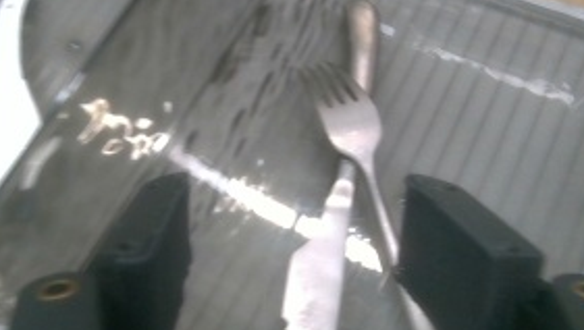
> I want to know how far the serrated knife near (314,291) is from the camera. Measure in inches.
Its depth is about 6.4 inches.
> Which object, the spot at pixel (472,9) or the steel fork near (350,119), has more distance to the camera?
Probably the spot at pixel (472,9).
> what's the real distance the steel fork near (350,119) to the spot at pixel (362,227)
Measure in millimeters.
Around 47 millimeters, point to point.
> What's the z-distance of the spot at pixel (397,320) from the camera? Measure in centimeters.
Around 18.7 centimeters.
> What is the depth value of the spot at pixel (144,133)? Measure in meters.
Somewhere near 0.196 meters.
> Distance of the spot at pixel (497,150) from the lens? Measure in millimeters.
Its depth is about 214 millimeters.
